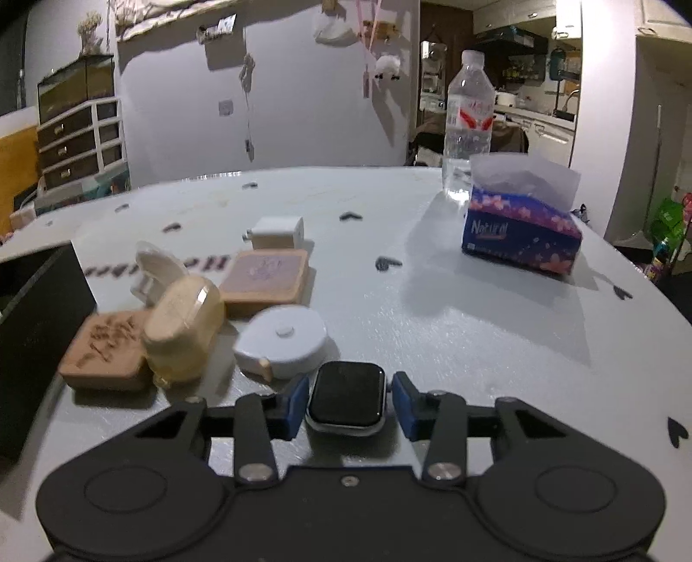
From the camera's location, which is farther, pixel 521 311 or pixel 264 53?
pixel 264 53

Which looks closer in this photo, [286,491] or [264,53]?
[286,491]

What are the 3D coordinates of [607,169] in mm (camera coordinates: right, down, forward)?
(1213, -625, 1091)

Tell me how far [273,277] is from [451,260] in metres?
0.16

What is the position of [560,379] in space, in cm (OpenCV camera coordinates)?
(13.0, 5.0, 16.9)

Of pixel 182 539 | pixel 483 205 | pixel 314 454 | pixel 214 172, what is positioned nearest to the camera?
pixel 182 539

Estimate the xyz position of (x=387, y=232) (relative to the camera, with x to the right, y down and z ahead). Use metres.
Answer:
(0.036, -0.070, 0.331)

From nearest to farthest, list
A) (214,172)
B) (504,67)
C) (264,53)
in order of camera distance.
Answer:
(264,53) < (214,172) < (504,67)

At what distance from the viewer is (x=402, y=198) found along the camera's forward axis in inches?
16.52

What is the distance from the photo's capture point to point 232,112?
36.80 inches

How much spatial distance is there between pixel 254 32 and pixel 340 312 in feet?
3.60

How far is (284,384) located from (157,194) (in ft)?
1.67

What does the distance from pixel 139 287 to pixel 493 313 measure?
0.887 feet

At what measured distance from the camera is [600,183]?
1.16 meters

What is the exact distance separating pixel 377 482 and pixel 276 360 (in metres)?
0.12

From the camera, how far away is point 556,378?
170 millimetres

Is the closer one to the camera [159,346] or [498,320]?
[159,346]

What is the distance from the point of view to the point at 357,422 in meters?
0.12

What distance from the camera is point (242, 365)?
0.576ft

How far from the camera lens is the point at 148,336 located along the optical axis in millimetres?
148

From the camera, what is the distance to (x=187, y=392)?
164mm

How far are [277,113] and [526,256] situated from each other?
100.7cm

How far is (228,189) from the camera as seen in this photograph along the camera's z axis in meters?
0.47
